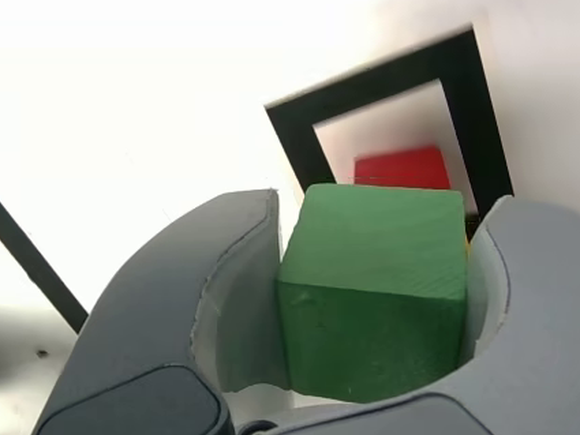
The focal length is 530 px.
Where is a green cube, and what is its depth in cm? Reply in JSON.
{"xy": [371, 277], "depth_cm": 10.4}
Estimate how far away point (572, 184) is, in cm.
25.3
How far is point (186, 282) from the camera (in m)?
0.088
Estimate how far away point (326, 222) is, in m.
0.118
